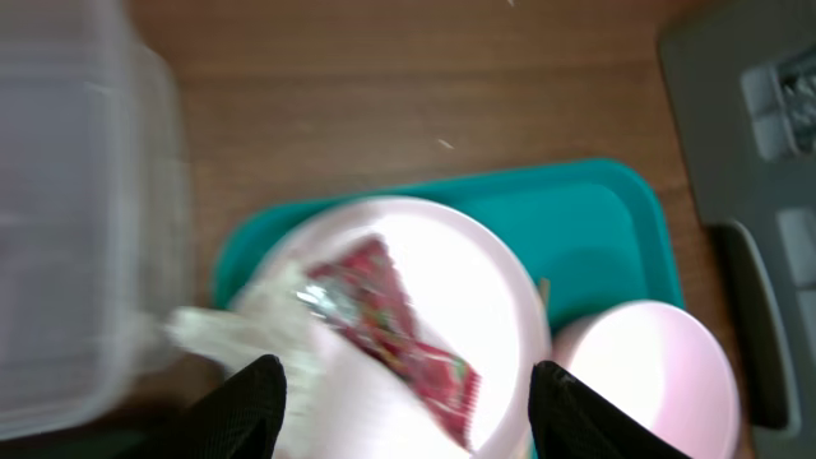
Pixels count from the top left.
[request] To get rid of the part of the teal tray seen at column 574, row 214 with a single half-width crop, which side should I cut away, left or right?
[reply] right
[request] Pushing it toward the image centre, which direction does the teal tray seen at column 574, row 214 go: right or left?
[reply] left
